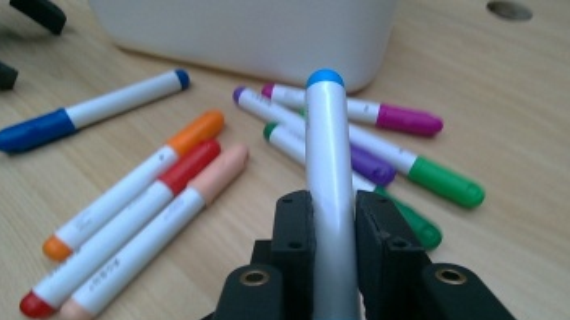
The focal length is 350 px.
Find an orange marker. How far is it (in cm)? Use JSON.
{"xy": [70, 236], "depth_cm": 18.5}
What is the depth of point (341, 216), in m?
0.104
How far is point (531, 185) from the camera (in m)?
0.237
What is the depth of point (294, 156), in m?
0.234
